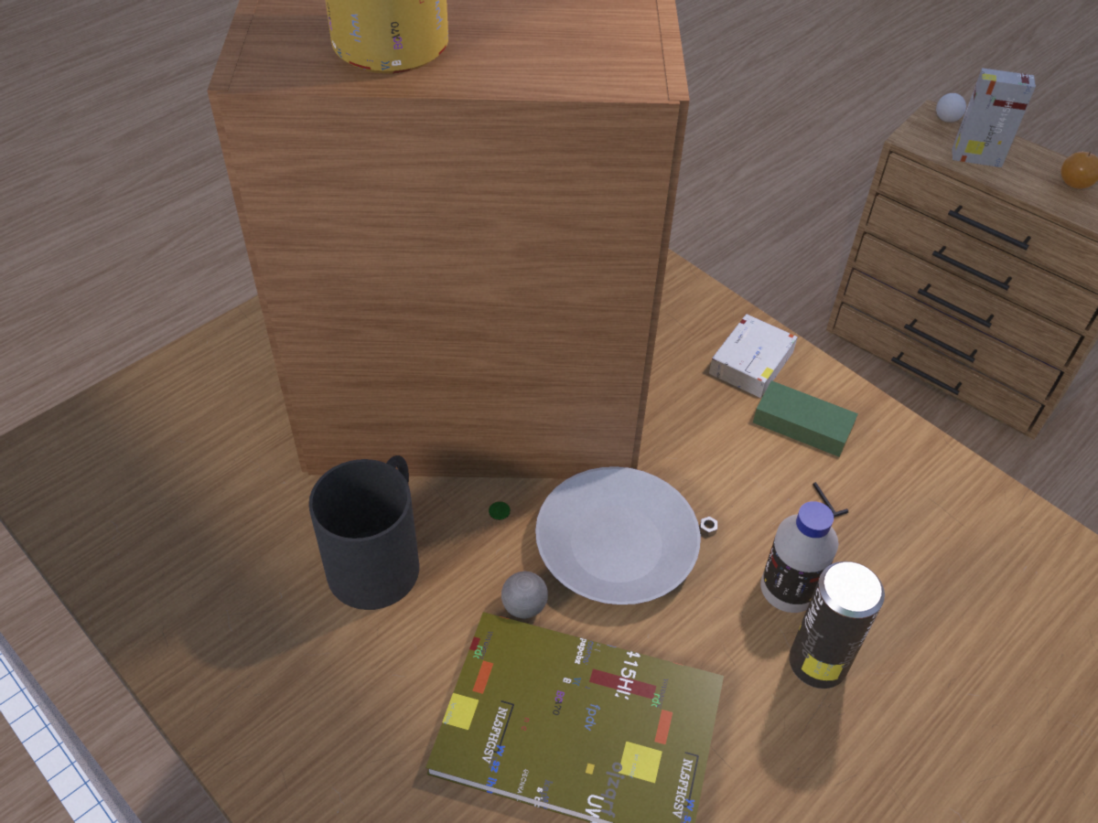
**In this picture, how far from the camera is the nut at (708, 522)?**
about 1071 mm

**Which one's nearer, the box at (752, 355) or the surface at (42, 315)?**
the box at (752, 355)

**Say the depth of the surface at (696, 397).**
about 1182 mm

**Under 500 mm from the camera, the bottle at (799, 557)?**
no

